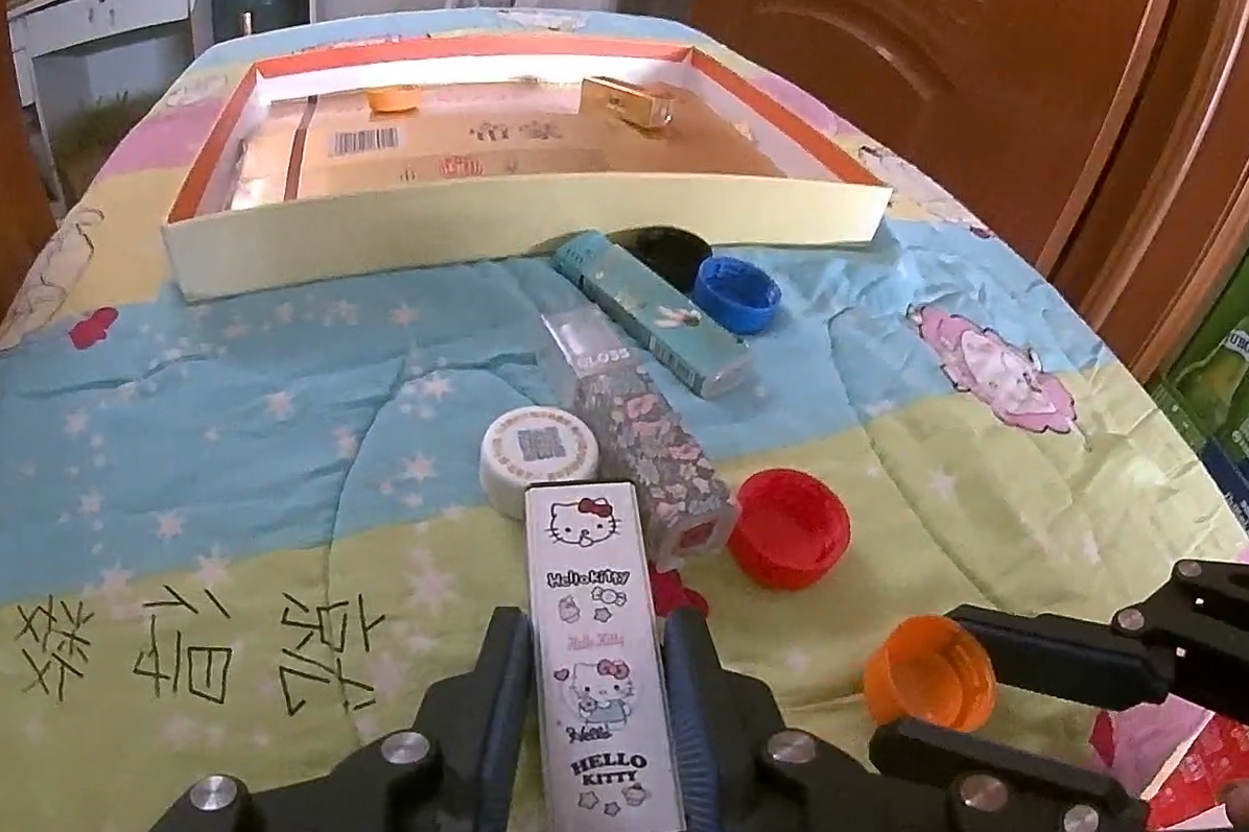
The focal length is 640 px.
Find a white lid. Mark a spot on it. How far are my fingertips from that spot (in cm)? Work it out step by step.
Where the fingertips would meet: at (600, 626), depth ≈ 13.1 cm
White lid: at (528, 448), depth ≈ 15.7 cm
Forward = object depth - fingertip depth = 15.7 - 13.1 = 2.6 cm
Right of the fingertips ≈ -1.8 cm
Down from the fingertips ≈ -3.8 cm
Total distance = √(forward² + right² + down²) = √(2.6² + (-1.8)² + (-3.8)²) = 4.9 cm
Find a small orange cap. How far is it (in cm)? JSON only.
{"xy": [934, 674], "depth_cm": 12.7}
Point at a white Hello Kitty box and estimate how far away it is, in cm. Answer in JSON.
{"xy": [604, 731], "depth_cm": 10.9}
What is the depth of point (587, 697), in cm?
11.3
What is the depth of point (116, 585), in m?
0.12
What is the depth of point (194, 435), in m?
0.15
